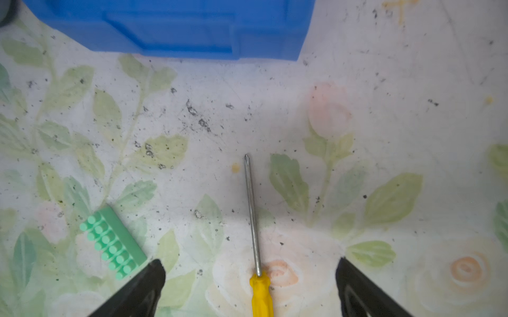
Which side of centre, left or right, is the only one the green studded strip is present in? left
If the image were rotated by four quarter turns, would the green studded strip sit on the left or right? left
